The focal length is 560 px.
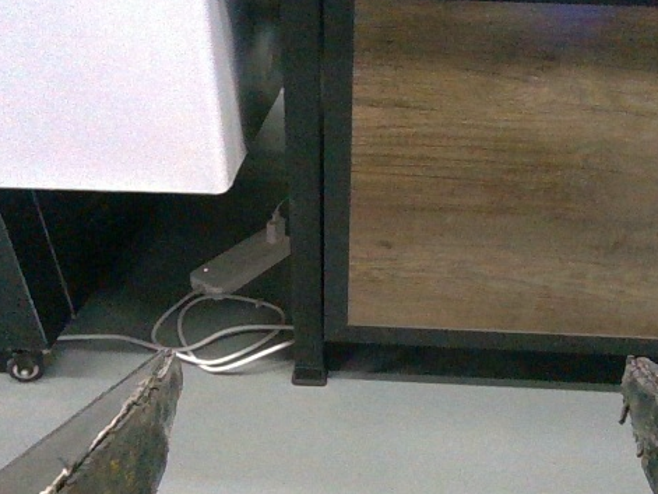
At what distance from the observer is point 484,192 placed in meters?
0.627

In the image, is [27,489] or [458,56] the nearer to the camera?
[27,489]

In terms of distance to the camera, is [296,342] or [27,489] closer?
[27,489]

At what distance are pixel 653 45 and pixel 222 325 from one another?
685 millimetres

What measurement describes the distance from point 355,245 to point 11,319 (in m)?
0.508

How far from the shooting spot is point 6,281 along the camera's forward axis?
0.777 metres

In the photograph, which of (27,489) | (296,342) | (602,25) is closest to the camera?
(27,489)

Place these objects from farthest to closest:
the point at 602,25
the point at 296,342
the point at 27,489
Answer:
the point at 296,342 → the point at 602,25 → the point at 27,489

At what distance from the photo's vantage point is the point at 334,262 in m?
0.687

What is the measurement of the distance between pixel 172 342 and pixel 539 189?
589 mm

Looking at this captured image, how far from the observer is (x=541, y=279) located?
67.6 cm

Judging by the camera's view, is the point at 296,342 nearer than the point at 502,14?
No

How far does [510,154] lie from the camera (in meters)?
0.598

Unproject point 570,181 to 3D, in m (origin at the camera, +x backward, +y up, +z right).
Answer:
(-0.608, 0.073, 0.269)

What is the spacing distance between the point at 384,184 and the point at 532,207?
0.172 metres

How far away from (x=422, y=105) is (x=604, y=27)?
0.608 ft

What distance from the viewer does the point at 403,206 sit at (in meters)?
0.647

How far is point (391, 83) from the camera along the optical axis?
1.867ft

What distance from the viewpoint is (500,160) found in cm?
60.4

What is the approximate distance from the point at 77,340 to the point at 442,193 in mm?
624

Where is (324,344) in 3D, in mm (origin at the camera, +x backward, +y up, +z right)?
(-798, -140, -5)

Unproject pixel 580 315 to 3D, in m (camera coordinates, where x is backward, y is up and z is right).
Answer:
(-0.692, -0.087, 0.319)

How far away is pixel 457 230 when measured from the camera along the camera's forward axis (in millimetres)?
656
